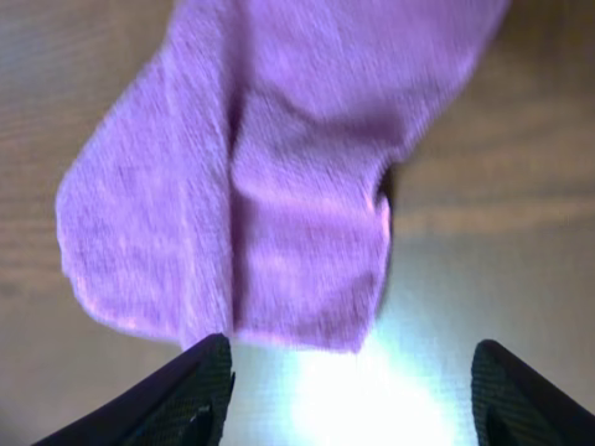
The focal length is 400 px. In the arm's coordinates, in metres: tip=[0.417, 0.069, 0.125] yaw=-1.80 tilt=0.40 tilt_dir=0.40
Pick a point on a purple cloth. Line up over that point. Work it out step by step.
Purple cloth: at (223, 212)
Where the gripper would land: (409, 258)
Offset right in the image ≈ -0.098 m
Offset up in the image ≈ 0.025 m
Image right, in the arm's axes = (cos(yaw), sin(yaw)) = (cos(-1.80), sin(-1.80)) = (-0.227, -0.974)
Image up, in the arm's axes = (-sin(yaw), cos(yaw)) = (0.974, -0.227)
Move = offset right * image right + offset up * image up = -0.098 * (-0.227, -0.974) + 0.025 * (0.974, -0.227) = (0.047, 0.090) m
Target = tip + move = (0.417, 0.069) + (0.047, 0.090) = (0.464, 0.159) m
Length of the move = sqrt(0.047^2 + 0.090^2) = 0.102 m
Lined up to begin with (within 0.02 m)? 0.102 >= 0.02, so no
